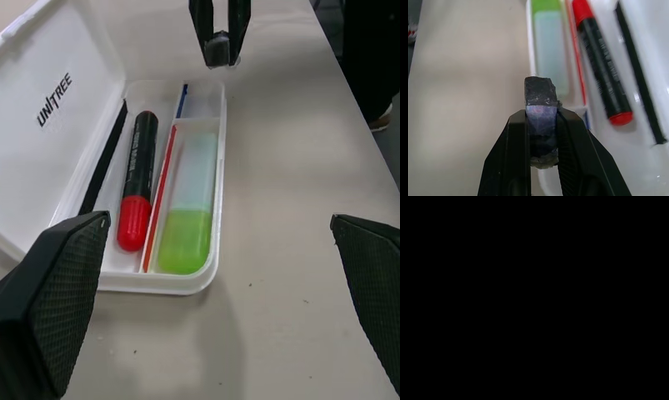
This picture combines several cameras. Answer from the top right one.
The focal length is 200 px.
### Compute the norm of the vector from the grey-purple stub located at <539, 109> to the point at <605, 139>.
About 8.6 centimeters.

### Next, the distance between the point at <546, 31> and the point at <525, 120>.
Somewhere around 12.7 centimeters.

### What distance separates the grey-purple stub located at <539, 109> from the camera?
I'd say 8.7 centimeters.

